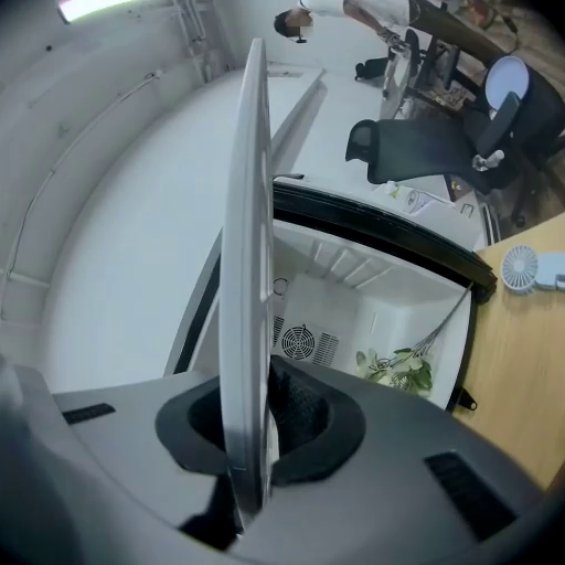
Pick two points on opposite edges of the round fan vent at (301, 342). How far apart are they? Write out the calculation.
True size ≈ 8.1 cm
Edge pixels: (281, 342), (313, 342)
Size in pixels = 313 - 281 = 32 px
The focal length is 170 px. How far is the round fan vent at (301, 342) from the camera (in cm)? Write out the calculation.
Distance from the camera = focal length × true size / size in pixels = 170 × 8.1 / 32 = 43.0 cm
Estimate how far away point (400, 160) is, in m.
0.567
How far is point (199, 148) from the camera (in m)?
0.961
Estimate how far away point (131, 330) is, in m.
0.666
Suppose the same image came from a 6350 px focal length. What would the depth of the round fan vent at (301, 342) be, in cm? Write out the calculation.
Distance from the camera = focal length × true size / size in pixels = 6350 × 8.1 / 32 = 1607.3 cm
